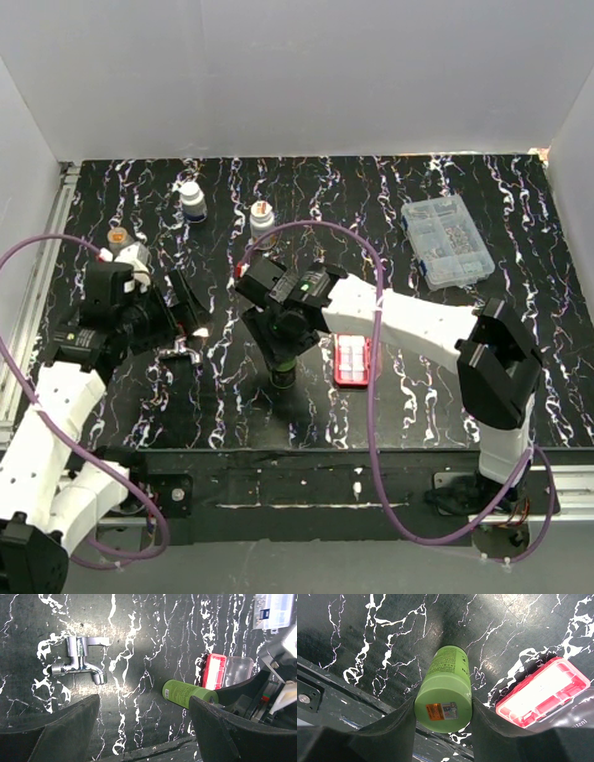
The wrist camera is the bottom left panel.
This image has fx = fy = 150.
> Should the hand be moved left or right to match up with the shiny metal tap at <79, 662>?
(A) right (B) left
(B)
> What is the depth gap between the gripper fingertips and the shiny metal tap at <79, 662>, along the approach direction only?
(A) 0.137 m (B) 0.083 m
(B)
